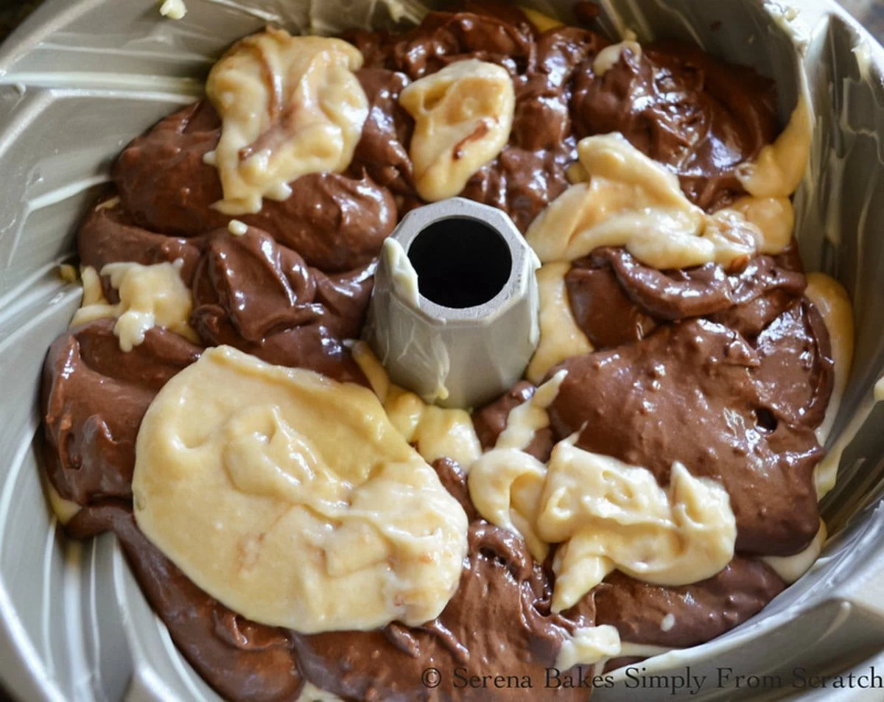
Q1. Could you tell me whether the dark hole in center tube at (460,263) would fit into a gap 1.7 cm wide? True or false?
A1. False.

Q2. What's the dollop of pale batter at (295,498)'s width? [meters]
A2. About 0.097 m.

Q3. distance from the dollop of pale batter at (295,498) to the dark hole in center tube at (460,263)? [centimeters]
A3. About 9.0 cm.

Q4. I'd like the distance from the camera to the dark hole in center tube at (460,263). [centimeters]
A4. About 39.6 cm.

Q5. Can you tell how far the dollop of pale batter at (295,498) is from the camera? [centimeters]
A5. About 35.7 cm.

